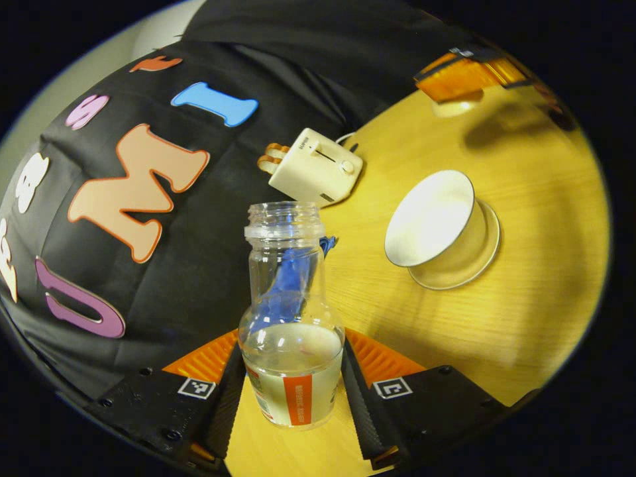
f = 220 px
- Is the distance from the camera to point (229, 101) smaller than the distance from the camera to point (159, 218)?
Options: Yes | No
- No
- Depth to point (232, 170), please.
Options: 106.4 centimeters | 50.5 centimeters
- 50.5 centimeters
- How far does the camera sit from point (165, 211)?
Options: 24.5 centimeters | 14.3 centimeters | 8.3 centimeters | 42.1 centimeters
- 42.1 centimeters
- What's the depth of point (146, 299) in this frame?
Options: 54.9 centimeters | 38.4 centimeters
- 38.4 centimeters
